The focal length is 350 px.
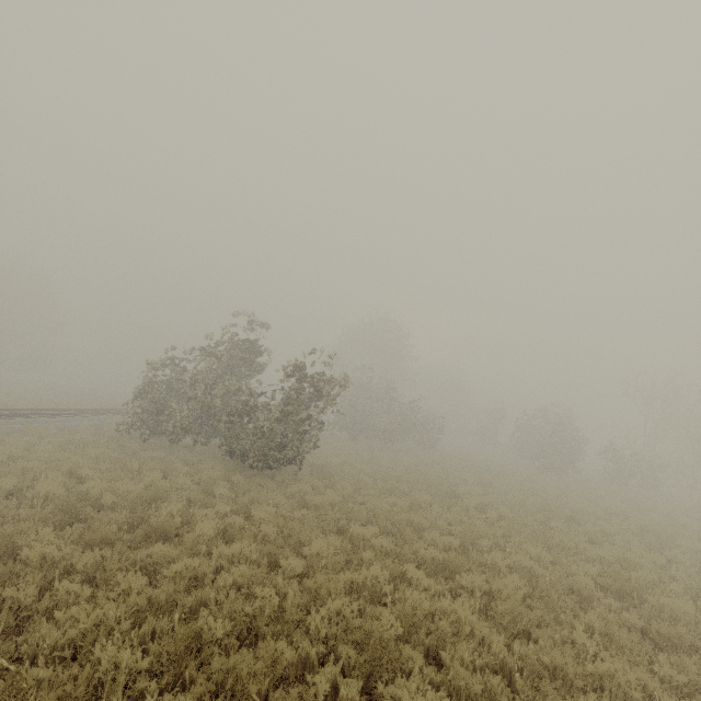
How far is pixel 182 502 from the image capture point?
405 inches

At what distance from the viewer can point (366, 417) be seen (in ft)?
114

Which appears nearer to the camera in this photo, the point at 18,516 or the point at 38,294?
the point at 18,516

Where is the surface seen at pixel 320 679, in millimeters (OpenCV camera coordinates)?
(-363, 3965, 4223)

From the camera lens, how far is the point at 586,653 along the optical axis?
18.1ft

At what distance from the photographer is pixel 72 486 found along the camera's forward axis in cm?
912

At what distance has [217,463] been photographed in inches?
576

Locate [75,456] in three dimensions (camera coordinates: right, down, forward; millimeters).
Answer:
(-10408, 3993, 13242)

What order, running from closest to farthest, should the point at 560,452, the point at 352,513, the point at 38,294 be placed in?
the point at 352,513 → the point at 560,452 → the point at 38,294

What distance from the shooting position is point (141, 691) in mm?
3811

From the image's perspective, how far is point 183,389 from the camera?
1717cm

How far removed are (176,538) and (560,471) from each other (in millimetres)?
33334

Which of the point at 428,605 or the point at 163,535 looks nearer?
the point at 428,605

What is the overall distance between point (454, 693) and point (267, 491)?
9310mm

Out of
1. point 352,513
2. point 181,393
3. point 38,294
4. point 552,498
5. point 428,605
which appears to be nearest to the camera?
point 428,605

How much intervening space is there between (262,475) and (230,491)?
8.67 feet

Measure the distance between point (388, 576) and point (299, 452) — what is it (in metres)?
7.71

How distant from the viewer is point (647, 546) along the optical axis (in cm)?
1174

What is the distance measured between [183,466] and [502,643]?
12.3 meters

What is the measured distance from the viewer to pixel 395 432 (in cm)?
3353

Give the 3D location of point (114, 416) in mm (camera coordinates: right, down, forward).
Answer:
(-15079, 4233, 22391)

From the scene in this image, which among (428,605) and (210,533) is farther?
(210,533)
